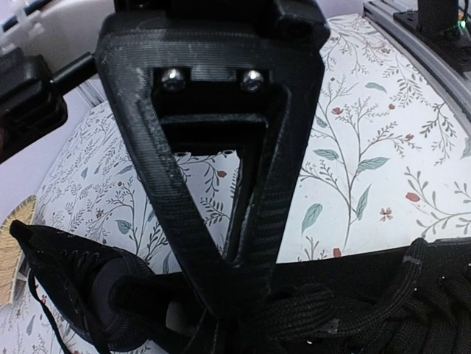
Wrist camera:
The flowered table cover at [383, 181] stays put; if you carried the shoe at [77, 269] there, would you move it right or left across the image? right
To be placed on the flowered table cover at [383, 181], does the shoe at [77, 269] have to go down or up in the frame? up
